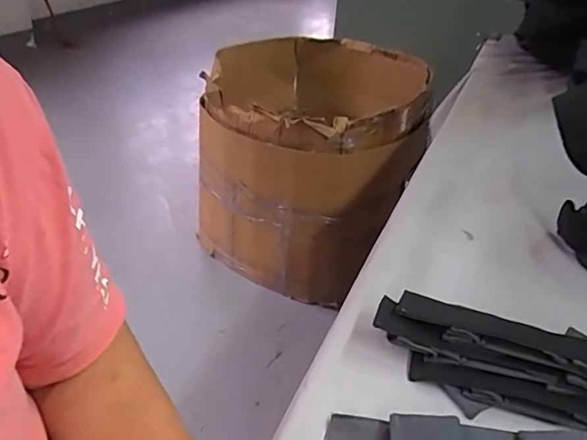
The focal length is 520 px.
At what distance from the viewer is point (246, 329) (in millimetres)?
1637

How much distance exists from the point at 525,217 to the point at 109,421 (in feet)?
2.066

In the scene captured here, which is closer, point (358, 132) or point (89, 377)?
point (89, 377)

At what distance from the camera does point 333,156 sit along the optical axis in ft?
4.790

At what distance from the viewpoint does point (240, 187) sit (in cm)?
157.7

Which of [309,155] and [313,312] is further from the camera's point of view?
[313,312]

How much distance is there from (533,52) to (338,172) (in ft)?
2.272

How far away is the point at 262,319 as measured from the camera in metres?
1.664

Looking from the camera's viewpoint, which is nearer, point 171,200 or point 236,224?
point 236,224

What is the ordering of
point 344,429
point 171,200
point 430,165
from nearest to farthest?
point 344,429 < point 430,165 < point 171,200

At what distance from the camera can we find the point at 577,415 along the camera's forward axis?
1.420ft

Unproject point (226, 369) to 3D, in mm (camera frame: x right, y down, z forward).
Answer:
(-192, 429, 1508)

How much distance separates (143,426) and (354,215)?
1.255m

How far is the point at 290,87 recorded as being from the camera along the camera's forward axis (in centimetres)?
217.8

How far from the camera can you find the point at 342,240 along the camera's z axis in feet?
5.098

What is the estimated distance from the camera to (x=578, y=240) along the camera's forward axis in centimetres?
65.2

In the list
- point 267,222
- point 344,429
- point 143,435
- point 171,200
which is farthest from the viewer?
point 171,200

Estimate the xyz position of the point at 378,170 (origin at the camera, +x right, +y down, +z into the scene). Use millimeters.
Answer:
(246, -143, 1525)

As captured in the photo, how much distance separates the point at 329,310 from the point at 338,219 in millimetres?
330

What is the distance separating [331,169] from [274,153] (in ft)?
0.583

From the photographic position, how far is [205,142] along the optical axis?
1.685 metres

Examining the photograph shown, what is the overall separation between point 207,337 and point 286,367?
11.04 inches

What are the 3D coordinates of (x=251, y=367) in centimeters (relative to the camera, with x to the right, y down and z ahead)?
(-12.1, 42.3, 149.9)
